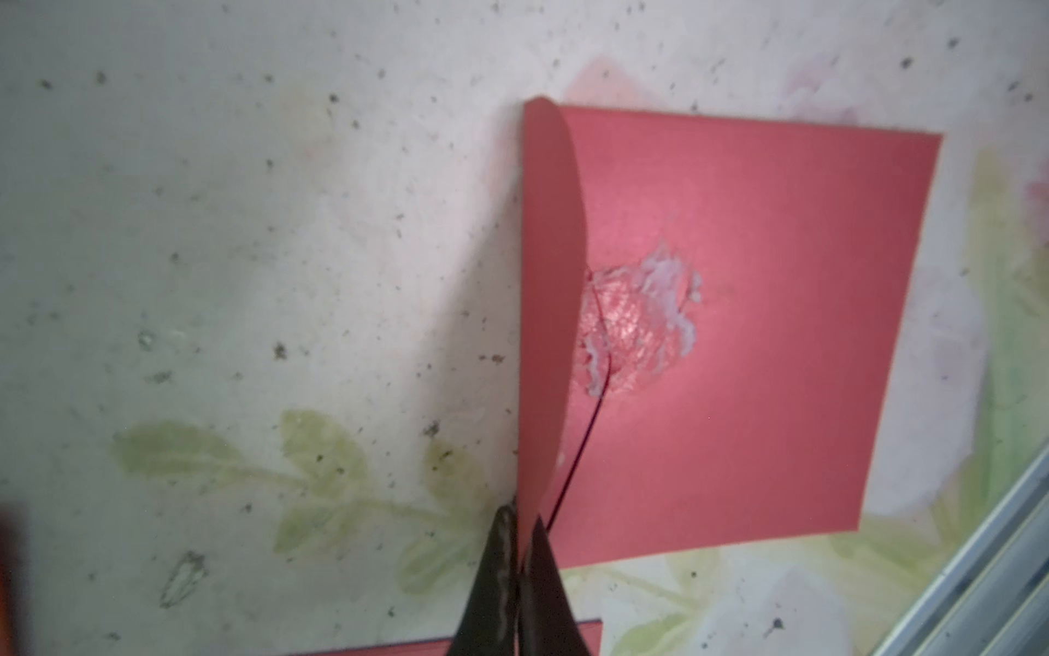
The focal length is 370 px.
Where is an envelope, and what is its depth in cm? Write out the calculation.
Location: (719, 242)
Endpoints: (694, 547), (733, 118)
Size in the image = √((733 − 694)² + (547 − 118)²) = 431 px
True size ≈ 11.0 cm
Depth = focal length × true size / size in the image = 370 × 11.0 / 431 = 9.4 cm
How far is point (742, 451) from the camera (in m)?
0.104
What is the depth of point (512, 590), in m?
0.073
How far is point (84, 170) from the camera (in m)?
0.069
